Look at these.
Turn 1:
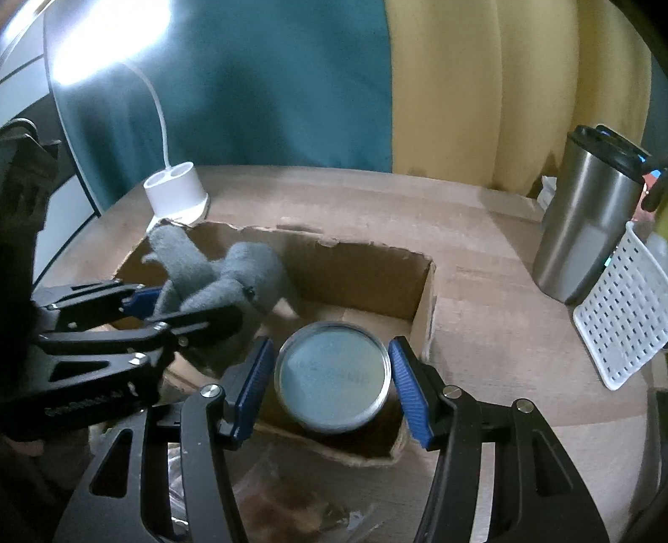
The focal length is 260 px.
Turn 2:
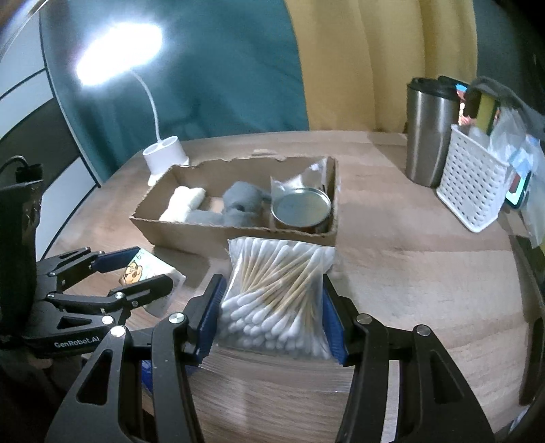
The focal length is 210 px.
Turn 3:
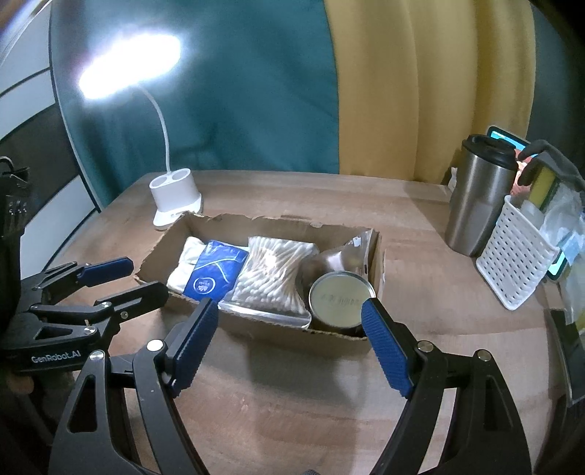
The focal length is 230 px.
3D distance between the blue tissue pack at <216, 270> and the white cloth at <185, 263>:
5.9 centimeters.
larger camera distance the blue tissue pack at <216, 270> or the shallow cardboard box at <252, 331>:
The blue tissue pack.
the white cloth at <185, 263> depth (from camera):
25.7 centimeters.
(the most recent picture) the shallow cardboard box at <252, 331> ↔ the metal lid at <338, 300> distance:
8.0 centimeters.
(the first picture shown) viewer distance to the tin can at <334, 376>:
9.0 centimeters.
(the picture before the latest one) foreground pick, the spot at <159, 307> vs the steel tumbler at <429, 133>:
The spot at <159, 307>.
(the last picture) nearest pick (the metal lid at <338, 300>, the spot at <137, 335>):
The metal lid at <338, 300>.
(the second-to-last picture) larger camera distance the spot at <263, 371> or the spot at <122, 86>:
The spot at <122, 86>.
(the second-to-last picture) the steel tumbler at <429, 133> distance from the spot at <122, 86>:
76.7 centimeters.
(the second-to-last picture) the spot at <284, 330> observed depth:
9.0 centimeters.
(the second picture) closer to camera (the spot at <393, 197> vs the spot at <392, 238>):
The spot at <392, 238>.
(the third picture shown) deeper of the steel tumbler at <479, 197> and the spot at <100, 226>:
The spot at <100, 226>.
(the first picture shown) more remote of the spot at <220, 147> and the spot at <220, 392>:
The spot at <220, 147>.
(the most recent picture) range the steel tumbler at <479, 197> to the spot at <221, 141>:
51.1 centimeters.
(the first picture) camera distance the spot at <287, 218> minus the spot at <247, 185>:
-7.7 centimeters.
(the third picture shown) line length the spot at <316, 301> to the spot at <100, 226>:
56.4 centimeters.
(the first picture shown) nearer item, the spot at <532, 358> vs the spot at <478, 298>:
The spot at <532, 358>.
